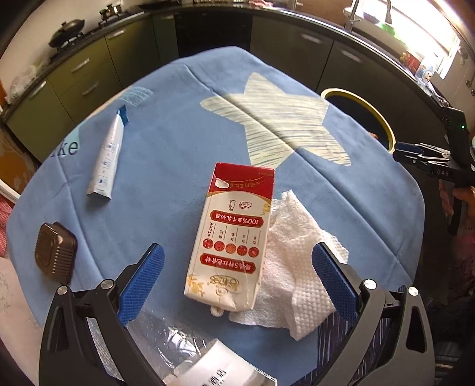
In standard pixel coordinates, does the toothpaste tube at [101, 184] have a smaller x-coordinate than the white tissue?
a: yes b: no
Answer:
a
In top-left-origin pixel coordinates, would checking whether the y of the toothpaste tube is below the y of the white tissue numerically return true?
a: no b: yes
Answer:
b
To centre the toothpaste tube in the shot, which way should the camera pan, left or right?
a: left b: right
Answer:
a
